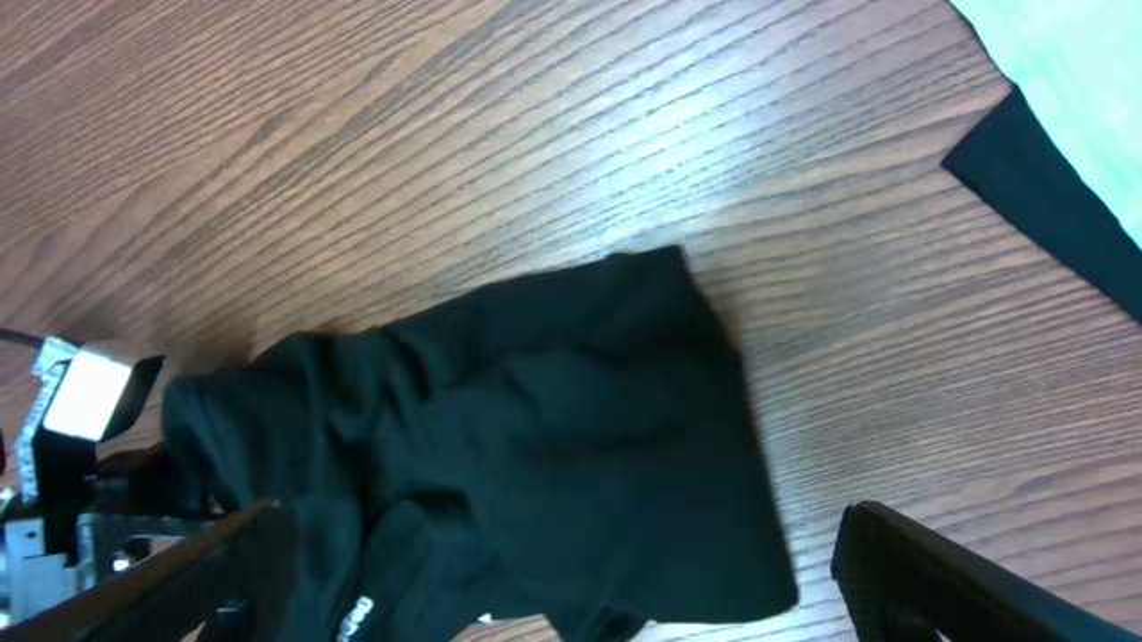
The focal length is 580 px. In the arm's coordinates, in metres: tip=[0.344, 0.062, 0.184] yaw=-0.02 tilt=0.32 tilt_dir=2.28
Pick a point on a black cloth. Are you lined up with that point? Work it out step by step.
Black cloth: at (1005, 161)
Where the gripper would land: (650, 321)
Gap right in the picture ≈ 0.140 m
Gap up in the picture ≈ 0.072 m
Picture right, in the arm's axes = (cos(yaw), sin(yaw)) = (cos(-0.02), sin(-0.02)) = (1.000, -0.020)
Picture up, in the arm's axes = (-sin(yaw), cos(yaw)) = (0.020, 1.000)
Move = gap right × picture right + gap up × picture up = 0.140 × (1.000, -0.020) + 0.072 × (0.020, 1.000) = (0.141, 0.069) m
New position = tip + move = (0.344, 0.062) + (0.141, 0.069) = (0.485, 0.131) m
Distance to move = √(0.141² + 0.069²) = 0.157 m
Lined up (within 0.02 m)? 0.157 ≥ 0.02, so no
